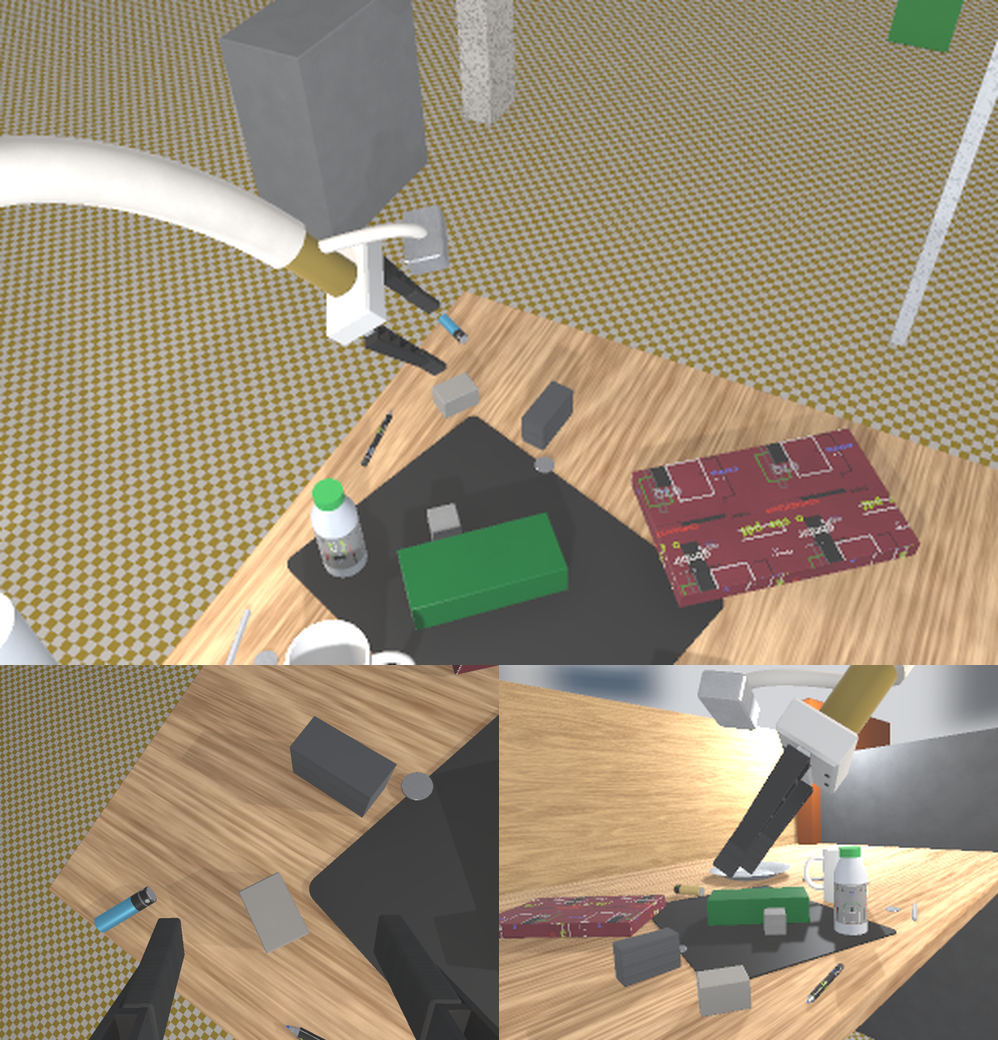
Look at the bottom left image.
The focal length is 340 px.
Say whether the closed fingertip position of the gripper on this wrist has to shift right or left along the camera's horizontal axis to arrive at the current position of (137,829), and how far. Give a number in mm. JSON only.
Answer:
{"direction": "left", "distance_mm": 110}

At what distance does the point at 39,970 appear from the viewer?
1232 millimetres

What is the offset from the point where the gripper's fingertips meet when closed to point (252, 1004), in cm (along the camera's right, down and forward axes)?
(-0.9, 7.9, 11.7)

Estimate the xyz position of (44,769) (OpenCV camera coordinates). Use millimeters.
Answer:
(-845, -338, 1417)

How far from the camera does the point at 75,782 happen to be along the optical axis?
137.6 centimetres

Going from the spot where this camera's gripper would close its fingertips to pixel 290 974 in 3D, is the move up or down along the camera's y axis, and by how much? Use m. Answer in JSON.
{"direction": "down", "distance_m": 0.057}

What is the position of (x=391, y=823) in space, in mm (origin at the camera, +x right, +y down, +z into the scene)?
(107, -22, 261)

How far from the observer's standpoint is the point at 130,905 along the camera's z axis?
0.27m

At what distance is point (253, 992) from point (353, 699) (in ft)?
0.82

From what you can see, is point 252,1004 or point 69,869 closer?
point 252,1004

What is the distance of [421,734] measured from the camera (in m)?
0.27

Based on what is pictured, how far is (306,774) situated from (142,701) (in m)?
1.34

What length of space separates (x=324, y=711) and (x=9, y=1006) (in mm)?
1467

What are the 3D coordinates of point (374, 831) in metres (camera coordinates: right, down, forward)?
(0.094, -0.016, 0.262)

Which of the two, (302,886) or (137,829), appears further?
(137,829)

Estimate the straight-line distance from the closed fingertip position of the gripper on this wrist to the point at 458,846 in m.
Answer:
0.18

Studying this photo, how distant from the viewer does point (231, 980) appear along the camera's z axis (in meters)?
0.26

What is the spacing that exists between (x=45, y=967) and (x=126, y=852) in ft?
3.91

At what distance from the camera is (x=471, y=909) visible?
239mm

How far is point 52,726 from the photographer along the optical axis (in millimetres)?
1458

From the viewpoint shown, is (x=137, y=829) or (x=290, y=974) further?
(x=137, y=829)

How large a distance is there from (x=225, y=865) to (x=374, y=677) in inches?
7.96

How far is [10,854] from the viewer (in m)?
1.36

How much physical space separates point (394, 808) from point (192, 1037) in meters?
1.07

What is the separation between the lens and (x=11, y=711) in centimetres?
151.7
